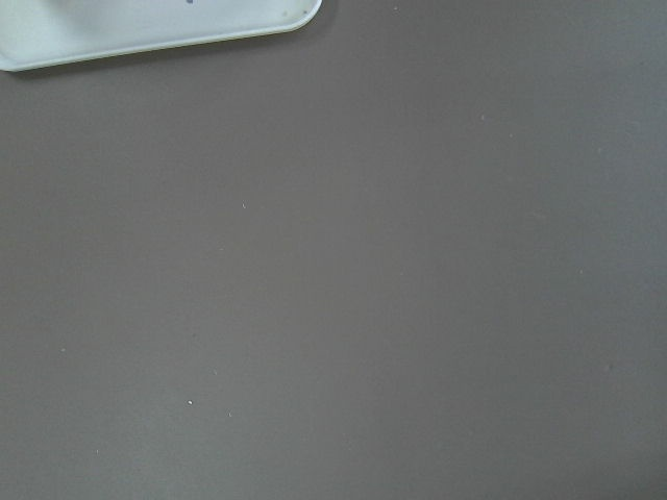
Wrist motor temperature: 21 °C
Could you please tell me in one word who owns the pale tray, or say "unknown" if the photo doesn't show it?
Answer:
Unknown
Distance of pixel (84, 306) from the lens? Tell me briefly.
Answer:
Roughly 43.4 centimeters.
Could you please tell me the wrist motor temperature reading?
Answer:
The wrist motor temperature reads 21 °C.
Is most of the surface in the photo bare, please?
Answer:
Yes, mostly bare.
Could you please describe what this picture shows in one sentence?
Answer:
It shows a mostly empty, dark grey-brown surface with a few small specks on it, and part of a pale tray with rounded corners at the top left.
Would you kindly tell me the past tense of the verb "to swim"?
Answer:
It is "swam".
